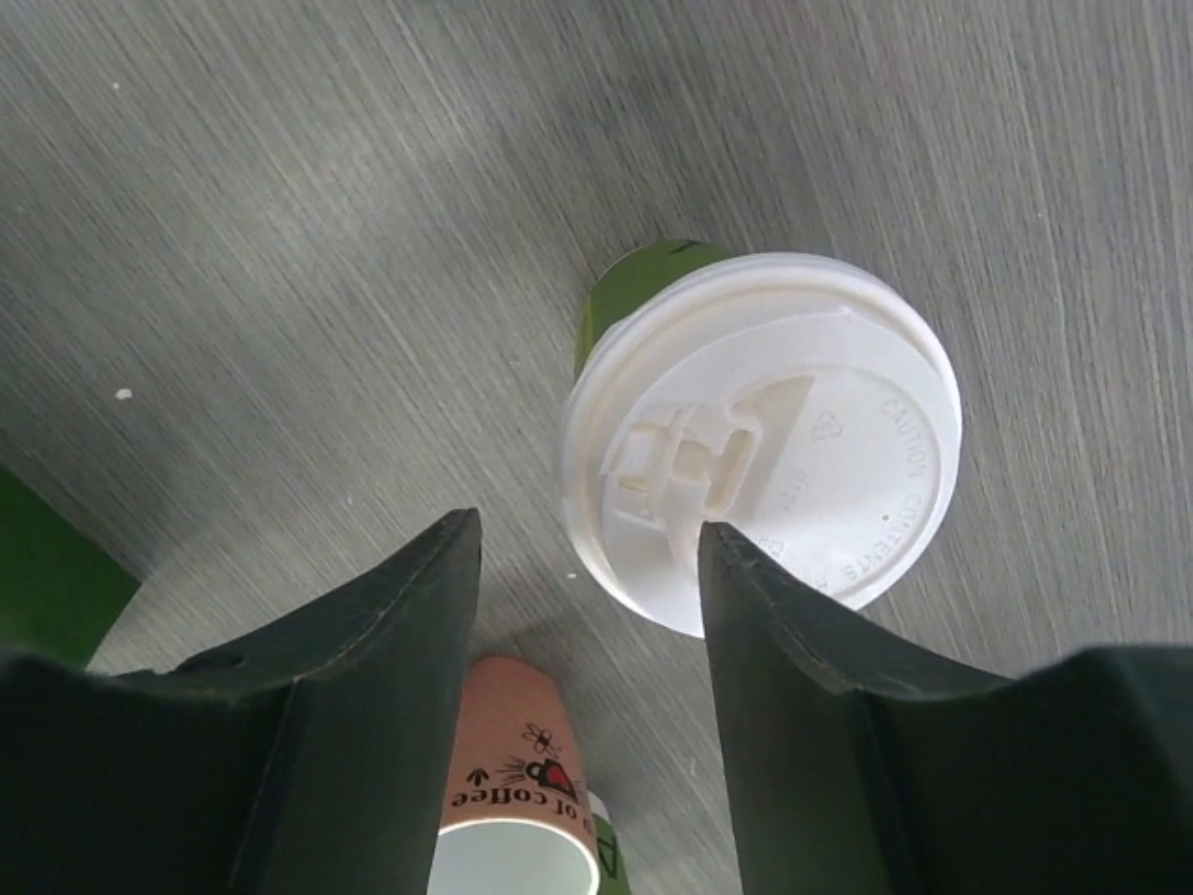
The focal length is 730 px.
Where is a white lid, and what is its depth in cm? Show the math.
Pixel: (776, 399)
Edge pixels: (562, 474), (959, 404)
Apparent size = √((959 − 562)² + (474 − 404)²) = 403 px
True size ≈ 8.4 cm
Distance = focal length × true size / apparent size = 730 × 8.4 / 403 = 15.2 cm
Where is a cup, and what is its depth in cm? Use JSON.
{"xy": [515, 828], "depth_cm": 23.8}
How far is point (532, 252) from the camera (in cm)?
23.9
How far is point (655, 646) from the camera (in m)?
0.318
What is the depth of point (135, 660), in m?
0.292
